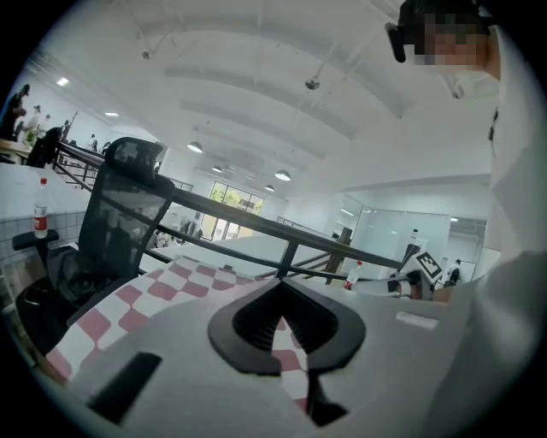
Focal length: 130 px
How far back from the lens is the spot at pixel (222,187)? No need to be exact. 5.7 m
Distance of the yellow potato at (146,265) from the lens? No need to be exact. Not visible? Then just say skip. skip
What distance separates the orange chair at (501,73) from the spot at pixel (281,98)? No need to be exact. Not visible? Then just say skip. skip
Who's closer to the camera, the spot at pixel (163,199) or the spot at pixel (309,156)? the spot at pixel (163,199)
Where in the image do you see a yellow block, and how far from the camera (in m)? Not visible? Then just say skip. skip
